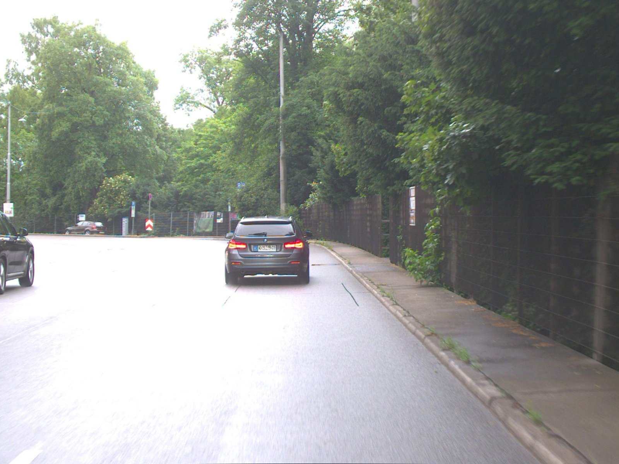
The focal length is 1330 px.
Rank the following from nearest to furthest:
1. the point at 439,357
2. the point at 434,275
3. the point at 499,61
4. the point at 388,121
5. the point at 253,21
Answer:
the point at 499,61
the point at 439,357
the point at 434,275
the point at 388,121
the point at 253,21

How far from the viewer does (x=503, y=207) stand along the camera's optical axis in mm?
18156

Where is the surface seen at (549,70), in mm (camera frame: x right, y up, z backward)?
(2123, 1418, -11715)

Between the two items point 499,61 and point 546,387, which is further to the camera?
point 499,61

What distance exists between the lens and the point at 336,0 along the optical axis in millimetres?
79684

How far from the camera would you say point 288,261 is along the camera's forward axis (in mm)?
26944

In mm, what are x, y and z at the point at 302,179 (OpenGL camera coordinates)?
(-407, 3061, -78336)

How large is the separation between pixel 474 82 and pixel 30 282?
15964 mm

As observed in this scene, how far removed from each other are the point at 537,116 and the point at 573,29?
876mm

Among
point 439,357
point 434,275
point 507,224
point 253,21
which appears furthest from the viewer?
point 253,21

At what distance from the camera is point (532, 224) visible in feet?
52.3

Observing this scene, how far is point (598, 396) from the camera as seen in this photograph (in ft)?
32.9

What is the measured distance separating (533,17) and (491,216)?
793 centimetres

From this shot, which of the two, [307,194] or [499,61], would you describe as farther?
[307,194]

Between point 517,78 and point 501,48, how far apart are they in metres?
1.07

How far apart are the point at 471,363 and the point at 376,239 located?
115ft

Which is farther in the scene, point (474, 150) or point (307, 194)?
point (307, 194)

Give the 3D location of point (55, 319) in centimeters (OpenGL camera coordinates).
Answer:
(-366, -126, -1910)

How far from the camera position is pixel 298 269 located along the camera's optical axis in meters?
27.2

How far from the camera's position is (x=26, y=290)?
26.0 m

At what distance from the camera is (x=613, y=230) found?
12009mm

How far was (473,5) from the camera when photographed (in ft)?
38.5

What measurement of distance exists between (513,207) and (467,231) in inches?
188
